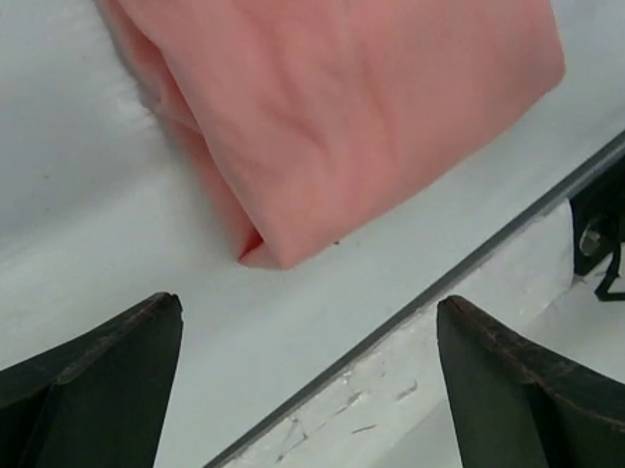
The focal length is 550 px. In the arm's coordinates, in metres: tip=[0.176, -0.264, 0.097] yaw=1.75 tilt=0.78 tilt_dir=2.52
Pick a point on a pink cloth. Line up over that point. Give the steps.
Pink cloth: at (331, 48)
Spot straight below the gripper: (182, 211)
Error right in the image ≈ 0.054 m
Error up in the image ≈ 0.061 m
Image right, in the arm's axes = (cos(yaw), sin(yaw)) = (cos(1.75), sin(1.75)) = (-0.178, 0.984)
Image up, in the arm's axes = (-sin(yaw), cos(yaw)) = (-0.984, -0.178)
Move = error right × image right + error up × image up = 0.054 × (-0.178, 0.984) + 0.061 × (-0.984, -0.178) = (-0.070, 0.042) m
Target = tip + move = (0.176, -0.264) + (-0.070, 0.042) = (0.106, -0.222) m
Length of the move = √((-0.070)² + 0.042²) = 0.082 m
Lined up already (within 0.02 m)? 0.082 ≥ 0.02, so no
